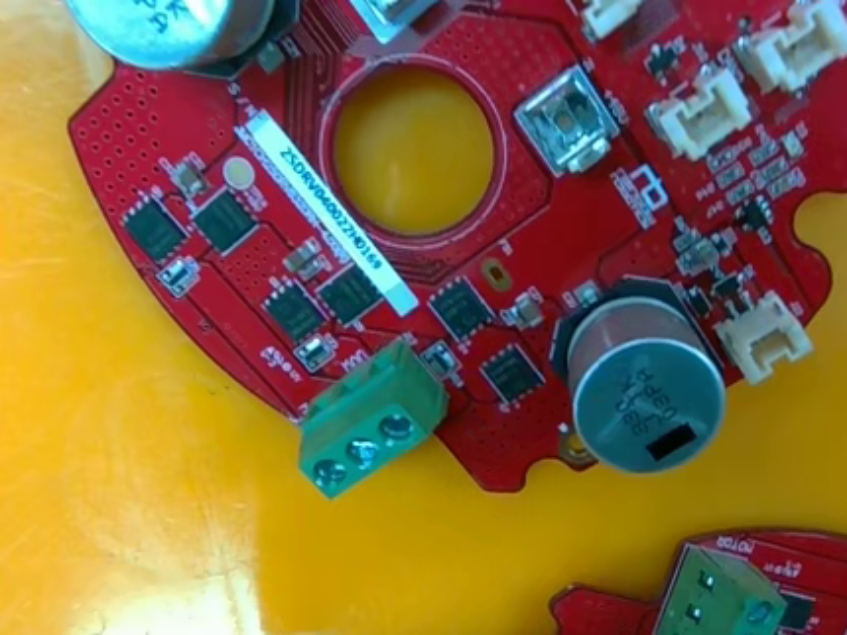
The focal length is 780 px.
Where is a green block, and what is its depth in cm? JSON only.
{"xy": [389, 405], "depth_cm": 8.6}
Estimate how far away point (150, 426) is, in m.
0.105
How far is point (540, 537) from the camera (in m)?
0.115
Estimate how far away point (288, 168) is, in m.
0.089
